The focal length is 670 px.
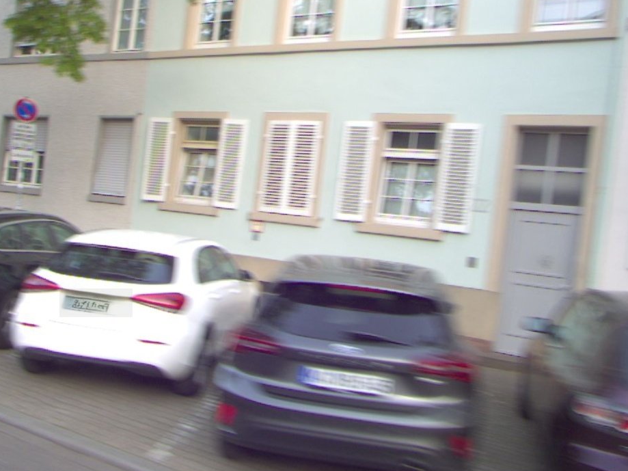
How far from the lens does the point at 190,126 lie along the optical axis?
13.2 m

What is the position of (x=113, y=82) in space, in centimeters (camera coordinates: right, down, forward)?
(-425, -310, 1411)

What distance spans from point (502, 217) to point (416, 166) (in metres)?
1.68

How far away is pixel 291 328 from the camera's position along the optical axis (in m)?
4.28

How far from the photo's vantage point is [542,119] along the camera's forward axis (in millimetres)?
9862

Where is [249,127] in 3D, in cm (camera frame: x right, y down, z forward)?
(-121, -191, 1238)

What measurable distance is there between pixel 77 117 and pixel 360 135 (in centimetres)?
685

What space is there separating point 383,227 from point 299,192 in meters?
1.70

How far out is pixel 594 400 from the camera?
4.02 m

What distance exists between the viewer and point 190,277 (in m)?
6.36

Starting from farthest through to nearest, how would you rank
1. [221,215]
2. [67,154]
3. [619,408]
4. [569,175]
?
[67,154], [221,215], [569,175], [619,408]

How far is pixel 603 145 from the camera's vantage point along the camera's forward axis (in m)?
9.47

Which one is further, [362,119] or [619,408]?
[362,119]

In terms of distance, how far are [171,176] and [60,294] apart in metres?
7.47

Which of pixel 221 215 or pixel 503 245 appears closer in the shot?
pixel 503 245

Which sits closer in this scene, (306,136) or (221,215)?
(306,136)

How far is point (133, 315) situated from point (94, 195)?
900 cm

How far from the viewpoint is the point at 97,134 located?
14254 millimetres

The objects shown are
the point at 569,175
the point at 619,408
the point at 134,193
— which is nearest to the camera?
the point at 619,408

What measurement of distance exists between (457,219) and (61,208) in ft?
29.1

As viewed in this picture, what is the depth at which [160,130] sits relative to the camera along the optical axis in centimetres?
1324

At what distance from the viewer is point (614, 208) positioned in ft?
30.8

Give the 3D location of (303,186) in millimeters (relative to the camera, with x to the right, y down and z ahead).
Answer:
(-190, -815, 11685)
